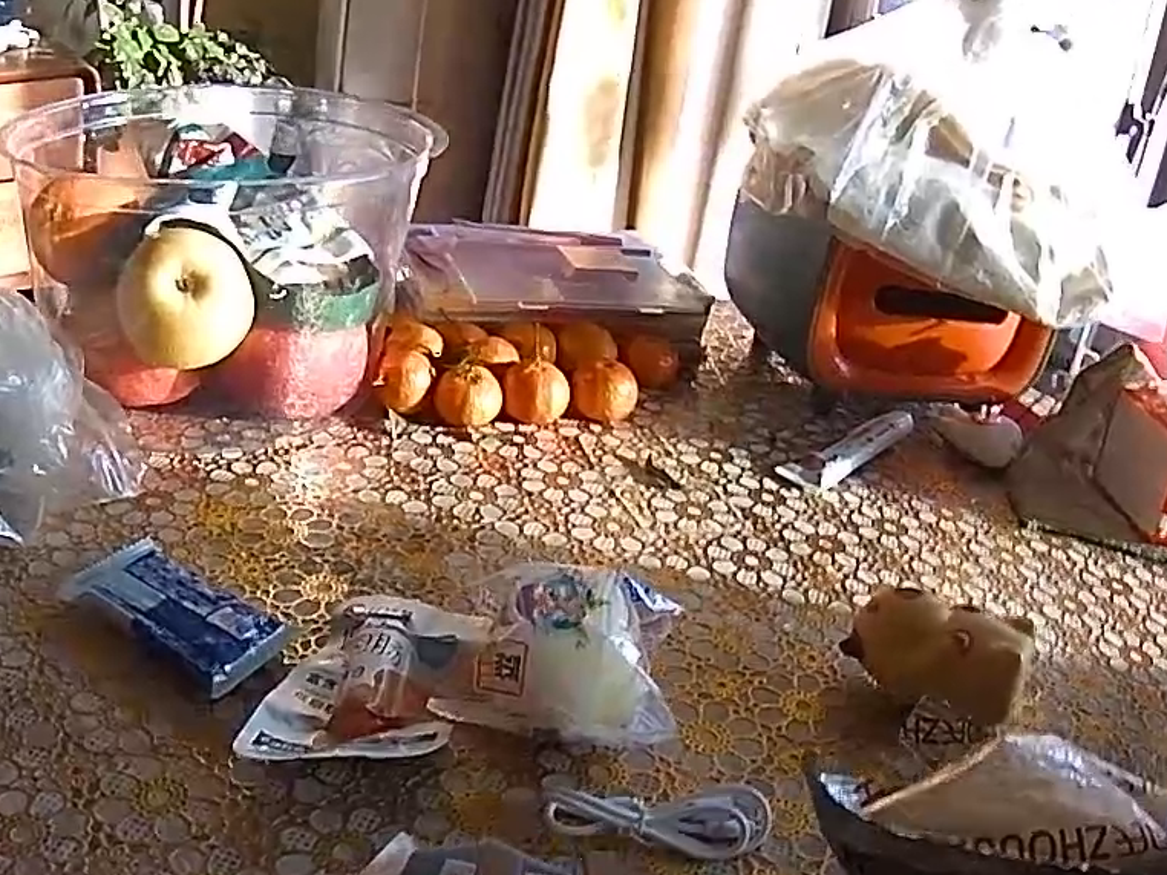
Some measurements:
In photo terms, if a rope tied to the blue packet @ (219, 638) is pulled rightwards, does the blue packet @ (219, 638) move away from the centre or toward the centre?
1. away from the centre
2. toward the centre
Answer: 2
Would the centre of the photo get closer to the blue packet @ (219, 638) if the blue packet @ (219, 638) were nudged slightly rightward?
1. no
2. yes
Answer: 2
